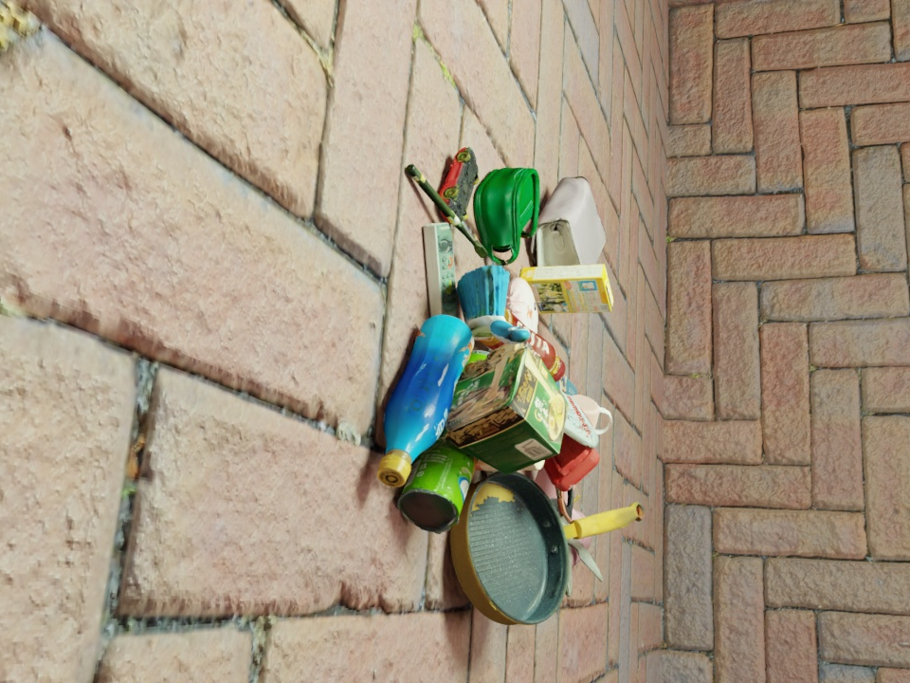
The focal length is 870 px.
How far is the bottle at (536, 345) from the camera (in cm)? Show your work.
Opposite edges: (477, 336), (562, 379)
True size ≈ 13.4 cm
Size in the image = √((562 − 477)² + (379 − 336)²) = 95 px
Distance from the camera = focal length × true size / size in the image = 870 × 13.4 / 95 = 122.7 cm
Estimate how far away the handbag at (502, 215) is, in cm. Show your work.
Opposite edges: (506, 167), (506, 264)
True size ≈ 13.9 cm
Size in the image = 264 − 167 = 97 px
Distance from the camera = focal length × true size / size in the image = 870 × 13.9 / 97 = 124.7 cm
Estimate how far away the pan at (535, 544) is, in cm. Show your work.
Opposite edges: (460, 514), (643, 514)
True size ≈ 24.9 cm
Size in the image = 643 − 460 = 183 px
Distance from the camera = focal length × true size / size in the image = 870 × 24.9 / 183 = 118.4 cm
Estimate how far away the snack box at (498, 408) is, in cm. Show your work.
Opposite edges: (506, 343), (507, 473)
True size ≈ 14.3 cm
Size in the image = √((507 − 506)² + (473 − 343)²) = 130 px
Distance from the camera = focal length × true size / size in the image = 870 × 14.3 / 130 = 95.7 cm
